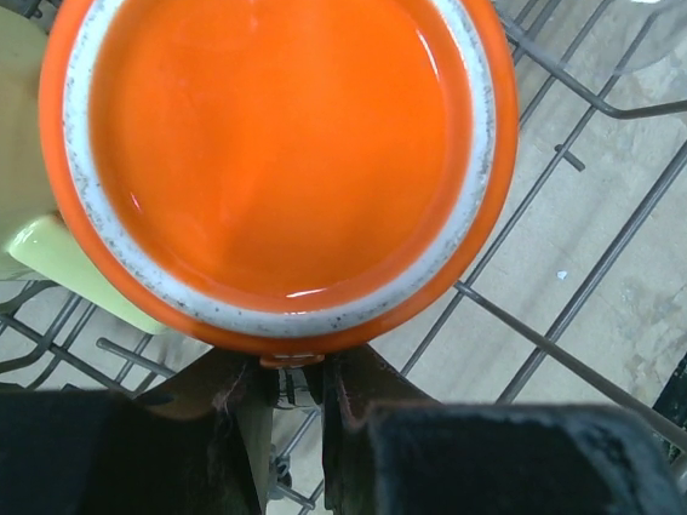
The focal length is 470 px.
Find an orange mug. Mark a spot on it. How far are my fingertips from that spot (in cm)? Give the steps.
Where the fingertips would meet: at (301, 307), depth ≈ 14.8 cm
Orange mug: at (279, 114), depth ≈ 8.1 cm
Ahead = object depth - fingertip depth = 8.1 - 14.8 = -6.7 cm
Right of the fingertips ≈ 0.0 cm
Down from the fingertips ≈ -4.4 cm
Total distance = sqrt(ahead^2 + right^2 + down^2) = sqrt((-6.7)^2 + 0.0^2 + (-4.4)^2) = 8.0 cm
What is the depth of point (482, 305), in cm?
27.2
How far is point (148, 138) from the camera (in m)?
0.081
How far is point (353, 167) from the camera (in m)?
0.083
